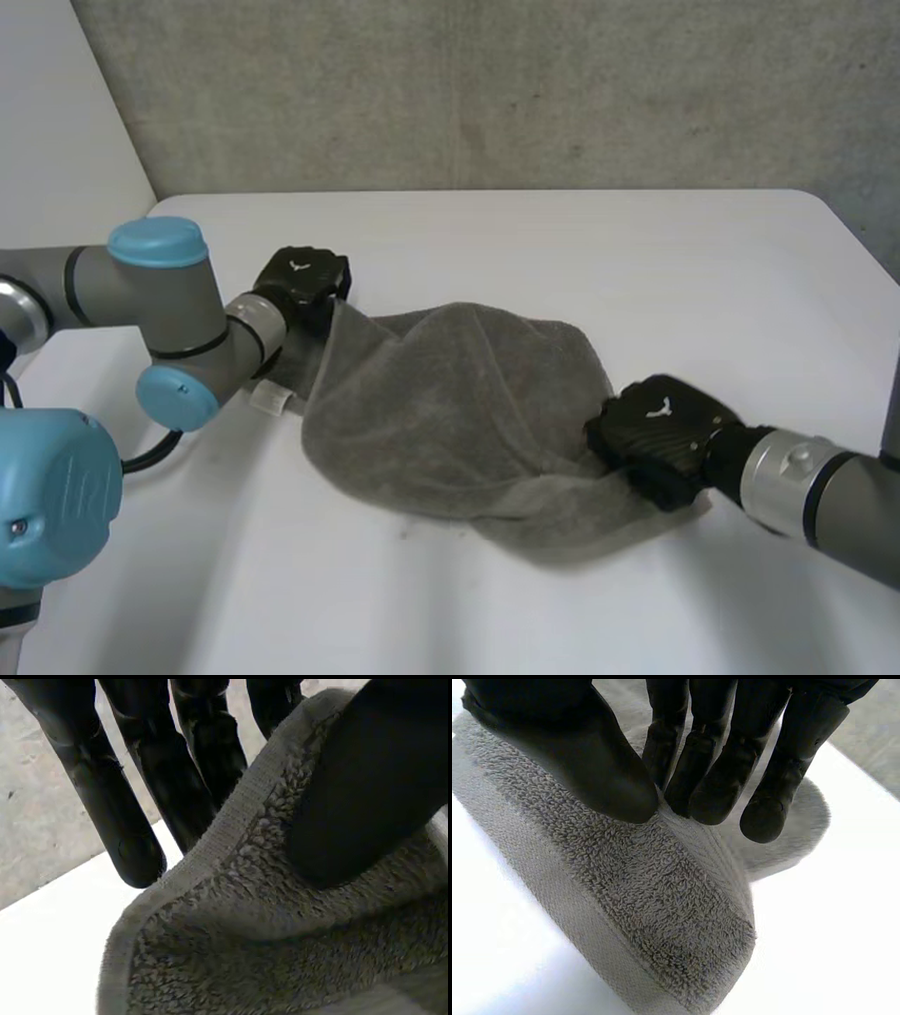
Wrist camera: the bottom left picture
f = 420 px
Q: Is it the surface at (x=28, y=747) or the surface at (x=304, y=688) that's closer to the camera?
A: The surface at (x=28, y=747).
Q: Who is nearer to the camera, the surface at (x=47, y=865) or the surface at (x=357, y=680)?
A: The surface at (x=47, y=865).
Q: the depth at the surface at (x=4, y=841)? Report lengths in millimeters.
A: About 460 mm.
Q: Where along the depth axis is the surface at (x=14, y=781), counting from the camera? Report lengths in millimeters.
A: About 459 mm.
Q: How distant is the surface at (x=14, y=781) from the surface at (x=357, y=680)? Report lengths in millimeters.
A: About 500 mm.
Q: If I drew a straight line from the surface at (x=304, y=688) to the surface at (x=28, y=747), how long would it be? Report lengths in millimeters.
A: About 370 mm.
